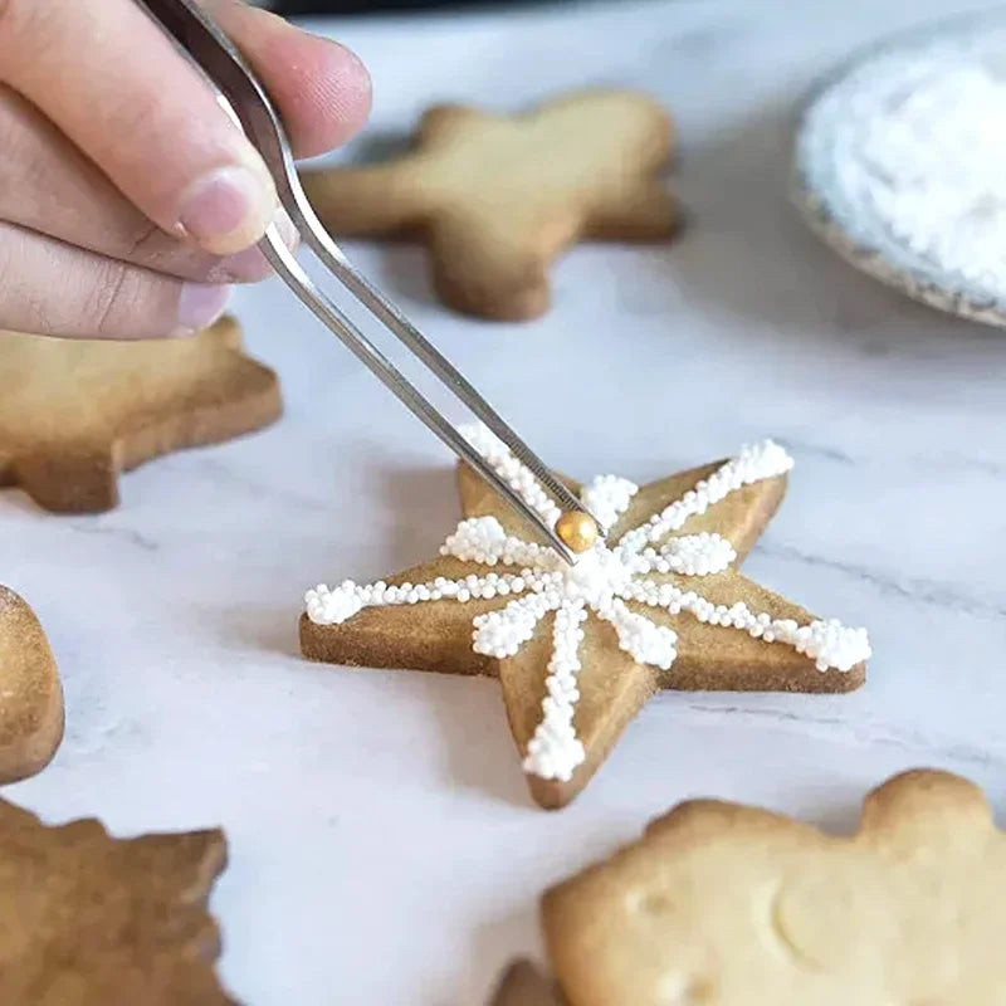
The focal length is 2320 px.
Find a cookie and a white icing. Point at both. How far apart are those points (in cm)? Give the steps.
Cookie: at (592, 608), depth: about 31.2 cm
White icing: at (596, 590), depth: about 31.3 cm
Offset in the image plane: about 0.2 cm
Depth offset = 31.3 - 31.2 = 0.1 cm
Straight-line distance = sqrt(offset in the image plane^2 + depth offset^2) = sqrt(0.2^2 + 0.1^2) = 0.2 cm
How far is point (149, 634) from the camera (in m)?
0.320
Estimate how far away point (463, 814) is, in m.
0.294
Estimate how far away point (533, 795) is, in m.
0.294
